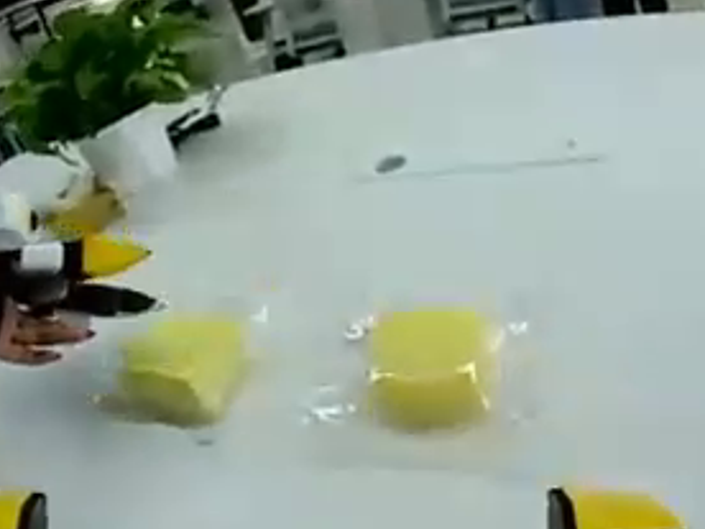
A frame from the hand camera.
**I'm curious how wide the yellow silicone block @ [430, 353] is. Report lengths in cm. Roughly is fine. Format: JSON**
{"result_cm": 8}

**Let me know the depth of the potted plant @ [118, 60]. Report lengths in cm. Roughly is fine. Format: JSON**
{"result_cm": 76}

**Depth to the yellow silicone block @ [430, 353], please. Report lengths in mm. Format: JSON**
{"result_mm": 319}

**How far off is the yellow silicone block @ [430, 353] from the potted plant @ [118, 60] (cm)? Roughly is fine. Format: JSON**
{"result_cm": 68}

